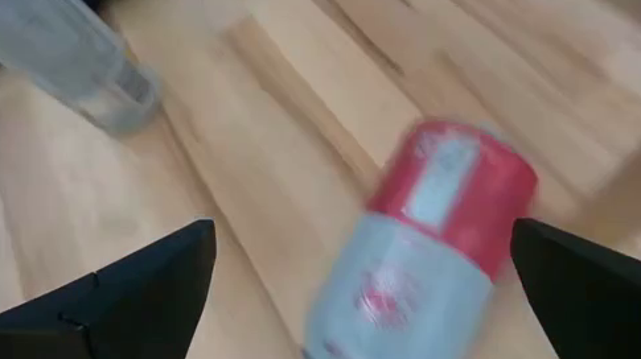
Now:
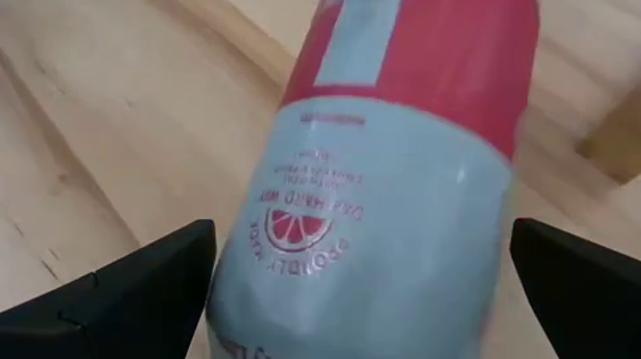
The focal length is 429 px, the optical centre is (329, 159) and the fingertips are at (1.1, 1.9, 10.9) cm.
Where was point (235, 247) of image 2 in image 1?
[337, 294]
